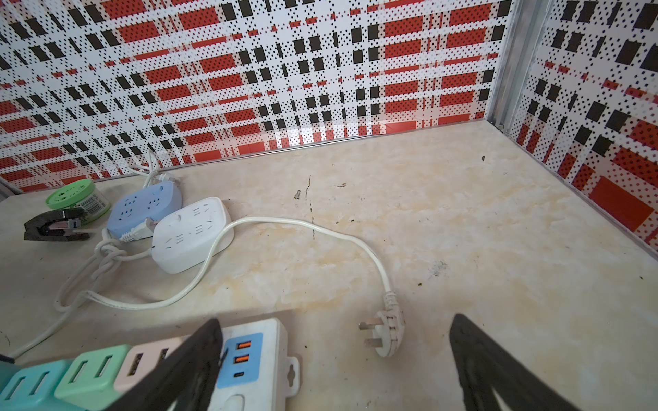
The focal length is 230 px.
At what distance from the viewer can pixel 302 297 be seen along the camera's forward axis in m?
0.253

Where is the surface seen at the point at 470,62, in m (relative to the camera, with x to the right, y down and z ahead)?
(0.268, -0.252, 0.451)

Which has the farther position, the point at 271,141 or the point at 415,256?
the point at 271,141

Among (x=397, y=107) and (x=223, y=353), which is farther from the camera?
(x=397, y=107)

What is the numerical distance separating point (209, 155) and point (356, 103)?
38.4 cm

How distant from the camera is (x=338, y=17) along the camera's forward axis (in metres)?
0.412

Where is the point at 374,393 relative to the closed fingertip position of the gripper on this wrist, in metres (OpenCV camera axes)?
(0.034, 0.094, 0.090)

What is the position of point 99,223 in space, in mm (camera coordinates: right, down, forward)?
(-422, 39, 415)

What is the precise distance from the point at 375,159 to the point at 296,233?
0.199m

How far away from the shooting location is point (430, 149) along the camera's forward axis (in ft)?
1.381

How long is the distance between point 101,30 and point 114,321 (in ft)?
1.538

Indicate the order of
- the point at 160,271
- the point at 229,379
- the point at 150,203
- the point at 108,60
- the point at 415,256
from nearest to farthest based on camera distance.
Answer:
the point at 229,379 < the point at 415,256 < the point at 160,271 < the point at 150,203 < the point at 108,60

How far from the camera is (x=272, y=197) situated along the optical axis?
39.1 cm

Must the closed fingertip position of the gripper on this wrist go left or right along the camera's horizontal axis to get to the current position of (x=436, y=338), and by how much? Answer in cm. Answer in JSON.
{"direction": "right", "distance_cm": 9.3}

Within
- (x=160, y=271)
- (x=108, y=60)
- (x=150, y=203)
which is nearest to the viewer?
(x=160, y=271)

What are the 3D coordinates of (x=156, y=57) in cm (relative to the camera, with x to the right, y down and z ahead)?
(-34.0, -25.8, 44.2)

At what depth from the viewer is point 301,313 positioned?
240 mm

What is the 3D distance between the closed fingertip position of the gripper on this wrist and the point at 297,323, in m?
0.158

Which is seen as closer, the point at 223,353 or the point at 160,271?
the point at 223,353

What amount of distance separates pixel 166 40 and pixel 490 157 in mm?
608

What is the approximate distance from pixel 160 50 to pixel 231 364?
1.722 feet

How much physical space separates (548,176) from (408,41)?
0.316 m

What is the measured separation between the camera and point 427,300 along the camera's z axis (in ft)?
0.752

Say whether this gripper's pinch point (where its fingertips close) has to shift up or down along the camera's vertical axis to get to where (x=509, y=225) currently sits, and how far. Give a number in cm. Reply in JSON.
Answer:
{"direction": "up", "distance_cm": 2.2}

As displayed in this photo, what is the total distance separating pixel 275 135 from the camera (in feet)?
1.830

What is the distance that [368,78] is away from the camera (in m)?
0.478

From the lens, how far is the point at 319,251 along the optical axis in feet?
0.965
